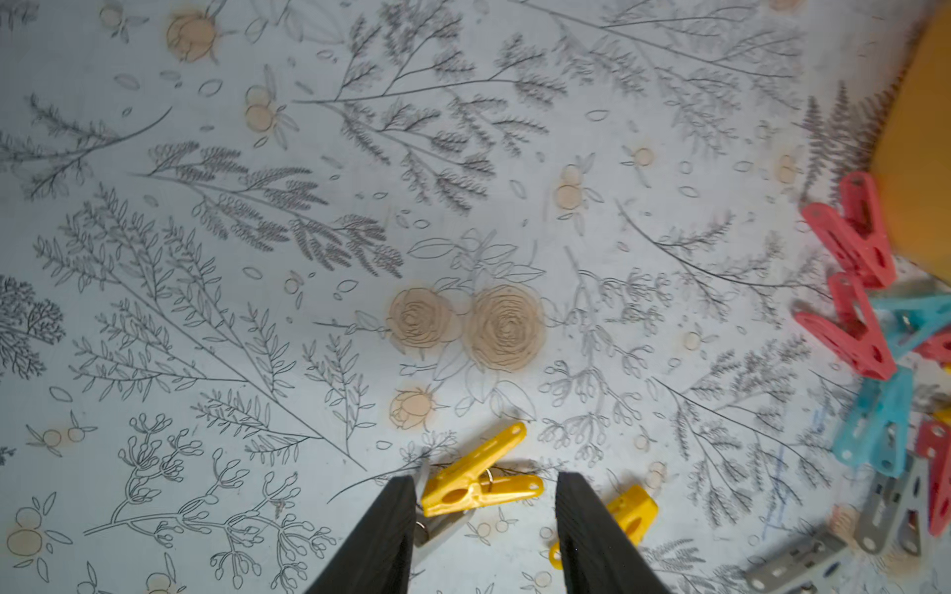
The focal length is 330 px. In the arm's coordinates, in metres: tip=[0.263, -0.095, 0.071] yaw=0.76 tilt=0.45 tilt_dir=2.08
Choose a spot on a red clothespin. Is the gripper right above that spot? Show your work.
Red clothespin: at (853, 236)
Spot straight below the gripper: (463, 408)
Error right in the image ≈ 0.188 m
Error up in the image ≈ 0.075 m
Image right, in the arm's axes = (cos(yaw), sin(yaw)) = (cos(0.76), sin(0.76)) = (0.725, 0.689)
Image up, in the arm's axes = (-sin(yaw), cos(yaw)) = (-0.689, 0.725)
Move = error right · image right + error up · image up = 0.188 · (0.725, 0.689) + 0.075 · (-0.689, 0.725) = (0.085, 0.184) m
New position = tip + move = (0.263, -0.095) + (0.085, 0.184) = (0.348, 0.089) m
Distance to move = √(0.085² + 0.184²) = 0.203 m
Lined up (within 0.02 m)? 0.203 ≥ 0.02, so no
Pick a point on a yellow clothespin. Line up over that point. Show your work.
Yellow clothespin: at (457, 491)
Spot straight below the gripper: (463, 408)
Error right in the image ≈ -0.004 m
Error up in the image ≈ -0.032 m
Image right, in the arm's axes = (cos(yaw), sin(yaw)) = (cos(0.76), sin(0.76)) = (0.725, 0.689)
Image up, in the arm's axes = (-sin(yaw), cos(yaw)) = (-0.689, 0.725)
Move = error right · image right + error up · image up = -0.004 · (0.725, 0.689) + (-0.032) · (-0.689, 0.725) = (0.019, -0.026) m
New position = tip + move = (0.263, -0.095) + (0.019, -0.026) = (0.282, -0.121) m
Distance to move = √(0.019² + (-0.026)²) = 0.032 m
Lined up to begin with (within 0.02 m)? 0.032 ≥ 0.02, so no
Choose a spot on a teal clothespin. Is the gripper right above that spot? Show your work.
Teal clothespin: at (873, 434)
Spot straight below the gripper: (463, 408)
Error right in the image ≈ 0.208 m
Error up in the image ≈ -0.019 m
Image right, in the arm's axes = (cos(yaw), sin(yaw)) = (cos(0.76), sin(0.76)) = (0.725, 0.689)
Image up, in the arm's axes = (-sin(yaw), cos(yaw)) = (-0.689, 0.725)
Move = error right · image right + error up · image up = 0.208 · (0.725, 0.689) + (-0.019) · (-0.689, 0.725) = (0.164, 0.130) m
New position = tip + move = (0.263, -0.095) + (0.164, 0.130) = (0.427, 0.035) m
Distance to move = √(0.164² + 0.130²) = 0.209 m
Lined up (within 0.02 m)? 0.209 ≥ 0.02, so no
